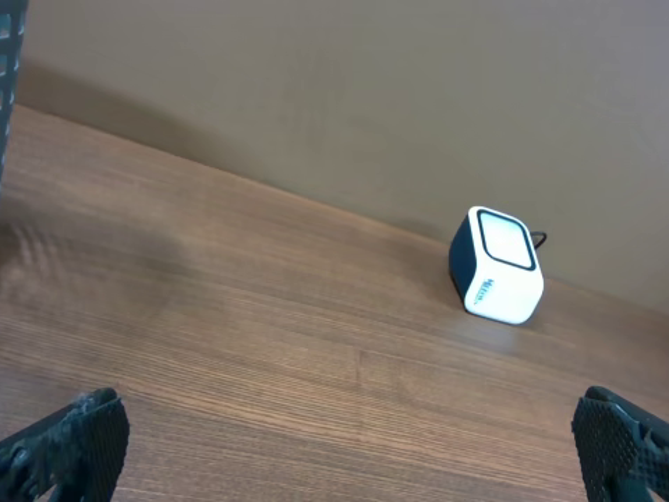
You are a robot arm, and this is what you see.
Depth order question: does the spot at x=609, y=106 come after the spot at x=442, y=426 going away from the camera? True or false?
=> True
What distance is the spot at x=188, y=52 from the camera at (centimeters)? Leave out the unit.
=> 54.5
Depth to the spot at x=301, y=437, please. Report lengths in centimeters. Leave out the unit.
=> 29.7
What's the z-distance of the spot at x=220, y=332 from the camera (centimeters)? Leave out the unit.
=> 35.4
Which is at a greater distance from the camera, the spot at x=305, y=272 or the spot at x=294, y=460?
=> spot at x=305, y=272
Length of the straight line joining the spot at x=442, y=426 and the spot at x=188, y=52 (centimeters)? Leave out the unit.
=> 49.4
